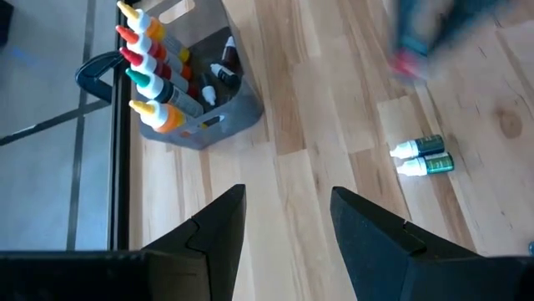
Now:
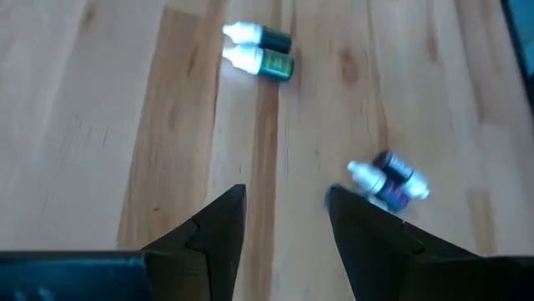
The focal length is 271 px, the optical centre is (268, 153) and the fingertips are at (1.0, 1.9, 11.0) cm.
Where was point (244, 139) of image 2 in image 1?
[438, 222]
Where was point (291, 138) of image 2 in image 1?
[475, 209]
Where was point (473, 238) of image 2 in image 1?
out of view
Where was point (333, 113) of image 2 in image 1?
[508, 172]
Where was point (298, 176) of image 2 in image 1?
[495, 239]
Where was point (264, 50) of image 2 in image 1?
[424, 159]
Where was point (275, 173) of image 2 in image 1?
[473, 241]
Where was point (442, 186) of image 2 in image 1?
out of view
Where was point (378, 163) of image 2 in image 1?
out of view
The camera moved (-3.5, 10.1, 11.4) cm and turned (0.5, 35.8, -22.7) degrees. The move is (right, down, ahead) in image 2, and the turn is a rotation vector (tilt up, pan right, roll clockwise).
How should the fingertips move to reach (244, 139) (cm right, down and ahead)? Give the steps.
Match in image 1: (438, 222)
Lens distortion: small
With the camera's turn undone = (438, 222) rotated by (-0.5, -35.8, 22.7) degrees = (221, 237)
Parallax in y = 237 - 139 = 98 px
Pixels from centre = 237 - 153 = 84 px
Depth = (focal length * move down - pixels from centre * move ahead) / parallax = (271 * 10.1 - 84 * 11.4) / 98 = (2737.1 - 957.6) / 98 = 1779.5 / 98 = 18.2 cm
Right of the camera = (x - centre x) * depth / focal length = (244 - 268) * 18.2 / 271 = -1.6 cm
Down from the camera = (y - centre y) * depth / focal length = (139 - 153) * 18.2 / 271 = -0.9 cm
Offset = (right, down, depth) - fingertips = (-1.6, -0.9, 18.2) - (1.0, 1.9, 11.0) = (-2.6, -2.8, 7.2) cm
Between the fingers? no
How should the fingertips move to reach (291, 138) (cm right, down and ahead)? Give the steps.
Match in image 1: (475, 209)
Lens distortion: small
With the camera's turn undone = (475, 209) rotated by (-0.5, -35.8, 22.7) degrees = (250, 233)
Parallax in y = 233 - 138 = 95 px
Pixels from centre = 233 - 153 = 80 px
Depth = (focal length * move down - pixels from centre * move ahead) / parallax = (271 * 10.1 - 80 * 11.4) / 95 = (2737.1 - 912) / 95 = 1825.1 / 95 = 19.2 cm
Right of the camera = (x - centre x) * depth / focal length = (291 - 268) * 19.2 / 271 = 1.6 cm
Down from the camera = (y - centre y) * depth / focal length = (138 - 153) * 19.2 / 271 = -1.1 cm
Offset = (right, down, depth) - fingertips = (1.6, -1.1, 19.2) - (1.0, 1.9, 11.0) = (0.6, -3.0, 8.2) cm
Between the fingers? no
